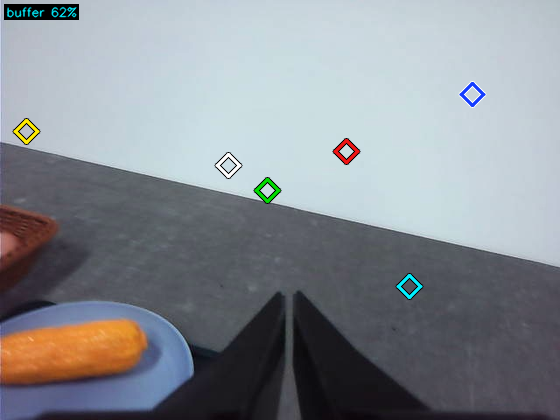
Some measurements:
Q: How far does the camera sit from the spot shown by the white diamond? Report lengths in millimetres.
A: 740mm from the camera.
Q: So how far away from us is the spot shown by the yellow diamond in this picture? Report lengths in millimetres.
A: Depth: 797mm.
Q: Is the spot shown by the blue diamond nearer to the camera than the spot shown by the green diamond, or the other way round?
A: Pretty sure it's the spot shown by the blue diamond.
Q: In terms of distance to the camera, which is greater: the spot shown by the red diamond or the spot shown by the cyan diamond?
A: The spot shown by the red diamond.
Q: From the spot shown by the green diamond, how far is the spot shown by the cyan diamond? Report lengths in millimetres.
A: roughly 311mm
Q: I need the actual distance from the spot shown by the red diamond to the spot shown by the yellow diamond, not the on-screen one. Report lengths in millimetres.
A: About 638mm.
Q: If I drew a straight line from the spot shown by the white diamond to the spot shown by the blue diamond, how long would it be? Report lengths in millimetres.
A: Best guess: 426mm.
